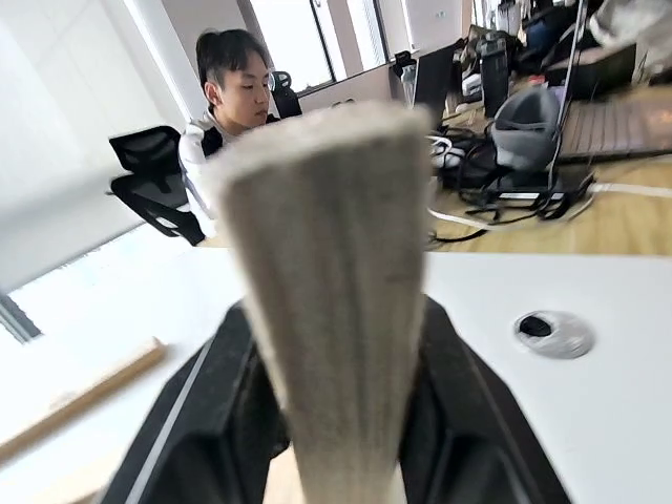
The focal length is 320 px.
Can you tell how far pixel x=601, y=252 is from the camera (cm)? 35.6
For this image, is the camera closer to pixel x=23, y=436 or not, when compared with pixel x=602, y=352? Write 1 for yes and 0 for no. 0
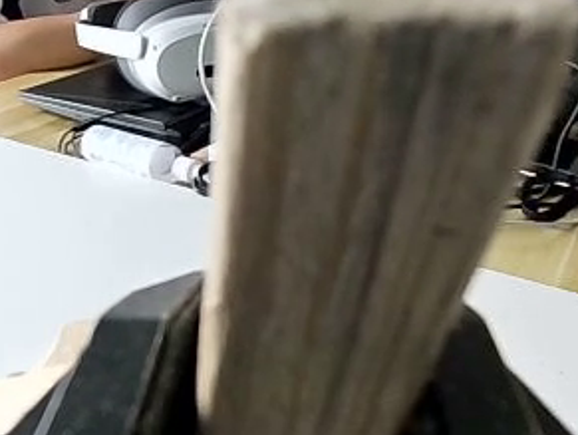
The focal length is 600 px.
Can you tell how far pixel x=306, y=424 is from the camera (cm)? 6.5
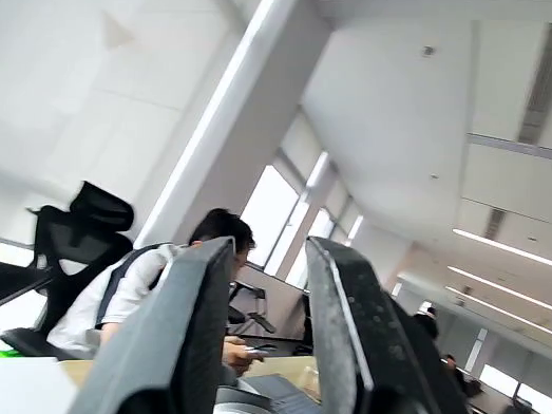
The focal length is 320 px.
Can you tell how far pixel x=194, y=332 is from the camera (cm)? 6.0
